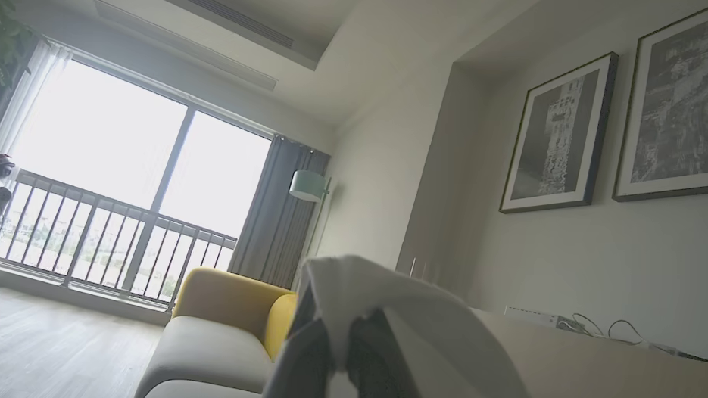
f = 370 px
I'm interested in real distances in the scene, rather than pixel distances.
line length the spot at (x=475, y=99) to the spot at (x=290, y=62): 155 cm
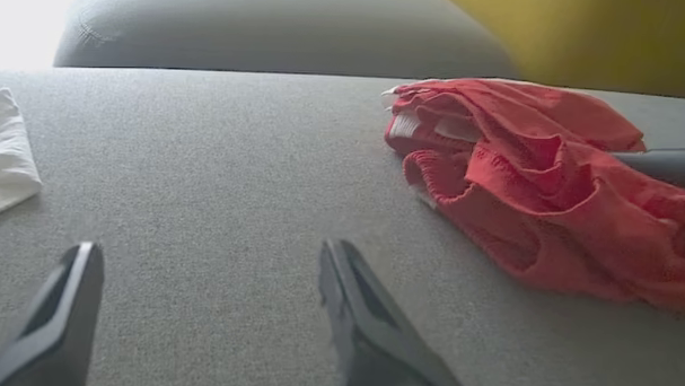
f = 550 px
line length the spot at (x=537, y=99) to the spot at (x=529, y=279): 12 cm
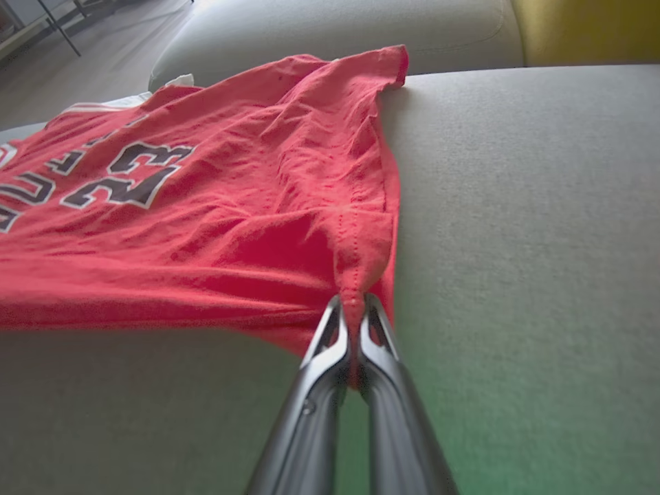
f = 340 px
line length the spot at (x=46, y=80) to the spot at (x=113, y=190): 224 cm
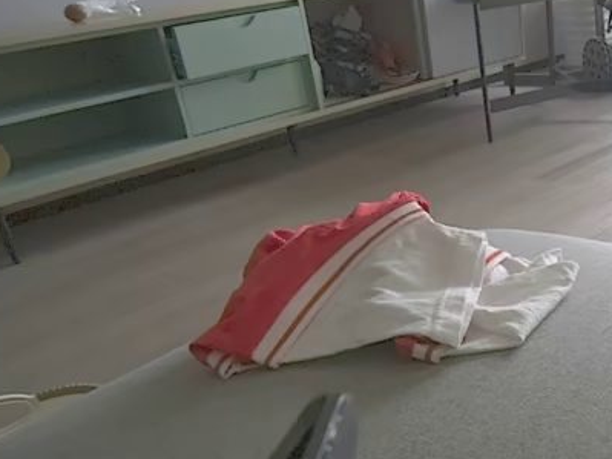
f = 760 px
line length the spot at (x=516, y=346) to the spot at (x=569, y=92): 289 cm
